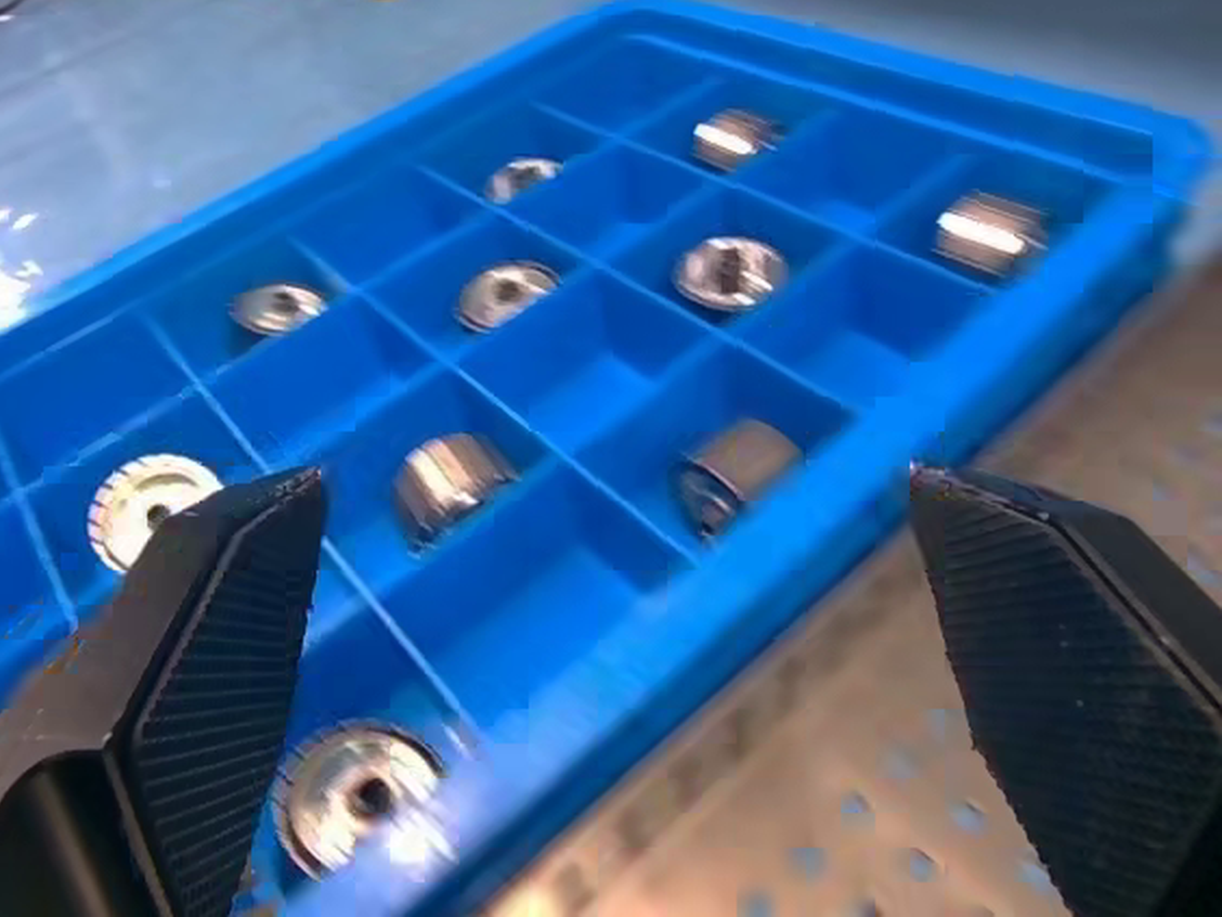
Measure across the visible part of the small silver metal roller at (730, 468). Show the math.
Real size ≈ 3.4 cm
Endpoints: (685, 511), (774, 428)
Size in pixels = √((774 − 685)² + (511 − 428)²) = 122 px
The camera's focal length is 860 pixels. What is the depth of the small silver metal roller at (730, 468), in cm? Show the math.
Depth = focal length × real size ÷ size in pixels = 860 × 3.4 ÷ 122 = 24.0 cm
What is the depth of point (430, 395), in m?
0.260
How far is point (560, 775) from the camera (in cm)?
15.1
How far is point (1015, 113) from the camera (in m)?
0.262
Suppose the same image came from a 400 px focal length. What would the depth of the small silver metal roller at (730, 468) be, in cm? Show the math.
Depth = focal length × real size ÷ size in pixels = 400 × 3.4 ÷ 122 = 11.1 cm
